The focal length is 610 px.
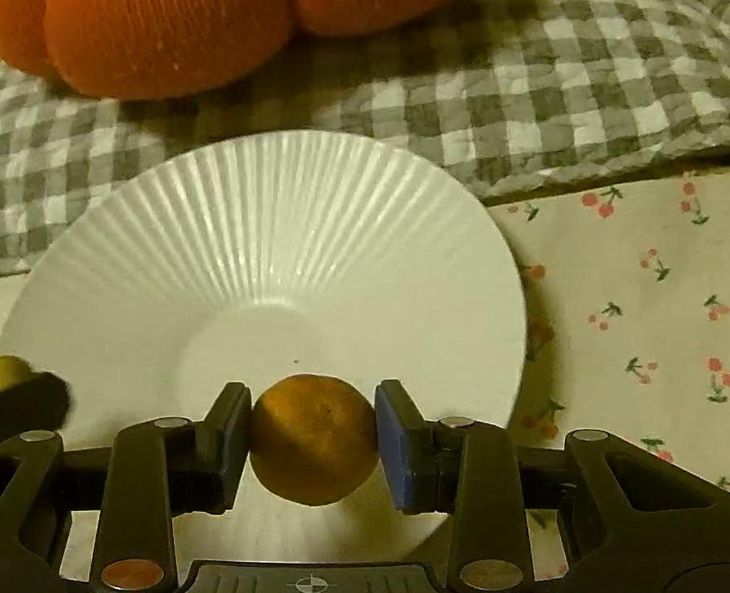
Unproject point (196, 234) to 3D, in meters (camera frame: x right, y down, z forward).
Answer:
(-0.076, -0.027, 0.267)

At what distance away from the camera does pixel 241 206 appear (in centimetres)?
26.9

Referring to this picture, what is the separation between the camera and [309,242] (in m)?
0.26

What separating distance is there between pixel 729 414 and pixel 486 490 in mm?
159

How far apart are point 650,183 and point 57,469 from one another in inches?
9.36

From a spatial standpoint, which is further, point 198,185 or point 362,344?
point 198,185

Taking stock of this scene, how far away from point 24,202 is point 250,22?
16.7cm

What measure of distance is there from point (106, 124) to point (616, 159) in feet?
0.84

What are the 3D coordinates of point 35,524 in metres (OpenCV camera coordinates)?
(-0.041, 0.030, 0.066)

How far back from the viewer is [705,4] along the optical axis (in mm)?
342

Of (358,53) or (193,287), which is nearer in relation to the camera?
(193,287)

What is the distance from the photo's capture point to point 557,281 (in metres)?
0.24

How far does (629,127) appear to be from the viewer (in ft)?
0.80

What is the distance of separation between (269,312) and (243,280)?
20 mm

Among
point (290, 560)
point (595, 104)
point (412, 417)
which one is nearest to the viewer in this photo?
point (412, 417)

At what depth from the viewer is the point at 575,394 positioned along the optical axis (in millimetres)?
213

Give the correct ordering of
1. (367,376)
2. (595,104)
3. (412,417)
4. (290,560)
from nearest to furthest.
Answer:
(412,417) → (290,560) → (367,376) → (595,104)

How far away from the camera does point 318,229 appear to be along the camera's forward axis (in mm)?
258

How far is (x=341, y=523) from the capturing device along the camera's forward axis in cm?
17.7

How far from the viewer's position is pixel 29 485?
0.233 ft

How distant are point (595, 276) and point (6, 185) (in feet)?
1.02

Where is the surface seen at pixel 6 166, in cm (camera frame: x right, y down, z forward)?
(-20.7, -7.3, 30.5)

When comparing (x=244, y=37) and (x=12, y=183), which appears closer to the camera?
(x=244, y=37)
